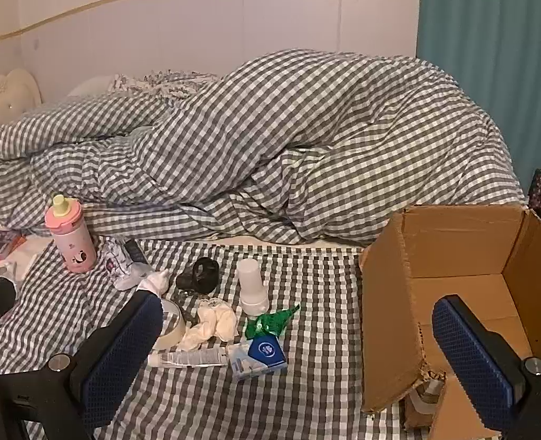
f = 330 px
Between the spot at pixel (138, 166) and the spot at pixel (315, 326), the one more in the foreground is the spot at pixel (315, 326).
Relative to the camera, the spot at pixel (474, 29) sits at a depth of 1.060 metres.
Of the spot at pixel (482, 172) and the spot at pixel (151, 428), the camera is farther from the spot at pixel (482, 172).
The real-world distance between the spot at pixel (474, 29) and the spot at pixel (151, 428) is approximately 1.700 metres.
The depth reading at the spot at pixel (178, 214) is 0.645 metres.
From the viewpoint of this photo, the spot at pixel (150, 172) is 0.587 metres away.
